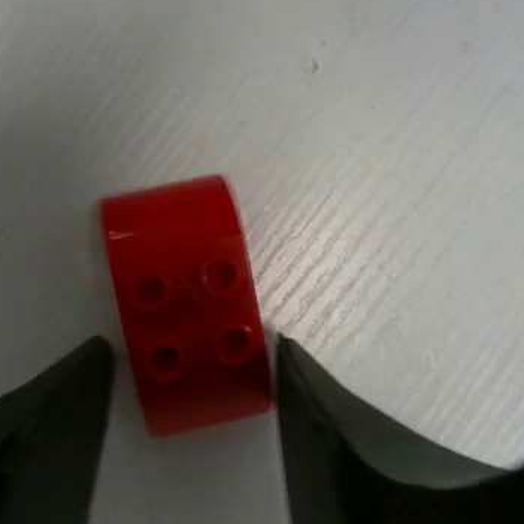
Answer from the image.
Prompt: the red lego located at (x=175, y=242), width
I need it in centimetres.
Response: 3.0 centimetres.

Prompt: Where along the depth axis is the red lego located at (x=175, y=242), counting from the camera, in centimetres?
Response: 12.8 centimetres.

